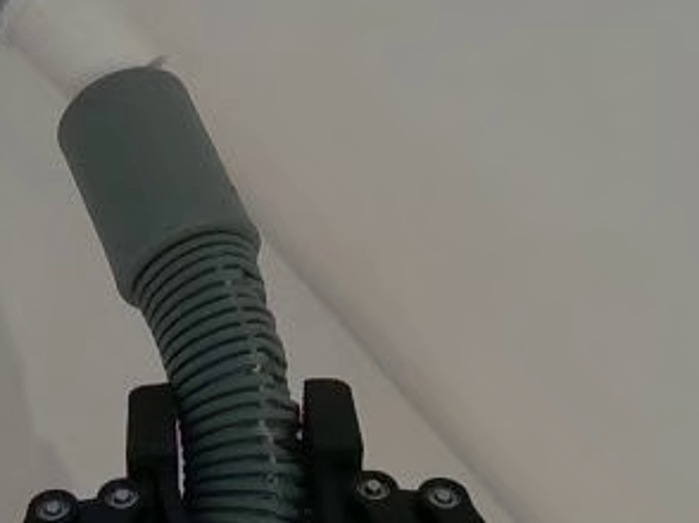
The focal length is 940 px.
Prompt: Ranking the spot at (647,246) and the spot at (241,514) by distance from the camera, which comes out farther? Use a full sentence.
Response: Comparing how far the spot at (647,246) and the spot at (241,514) are from the camera, the farther is the spot at (647,246).

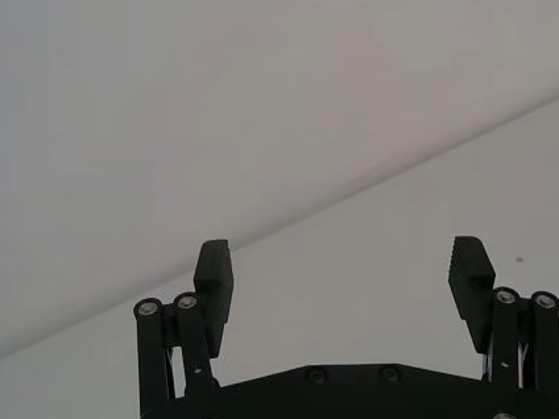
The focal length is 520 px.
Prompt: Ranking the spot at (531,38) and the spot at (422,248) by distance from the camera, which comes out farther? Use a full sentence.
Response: Comparing how far the spot at (531,38) and the spot at (422,248) are from the camera, the farther is the spot at (531,38).

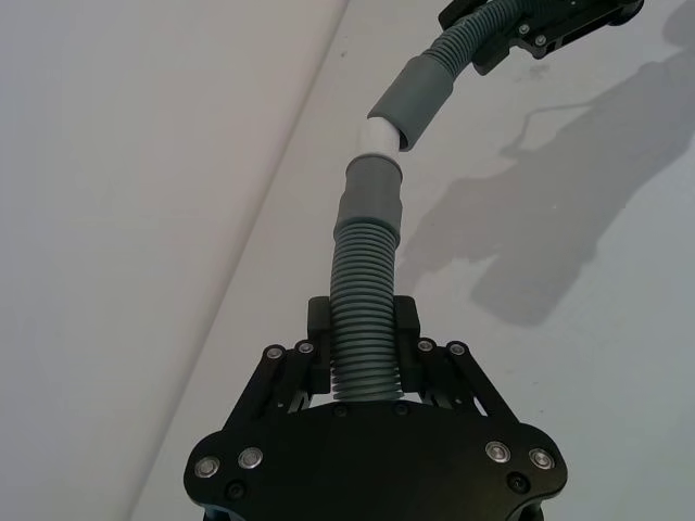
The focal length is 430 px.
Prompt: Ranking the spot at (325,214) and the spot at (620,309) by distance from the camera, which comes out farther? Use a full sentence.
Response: Comparing how far the spot at (325,214) and the spot at (620,309) are from the camera, the farther is the spot at (325,214).

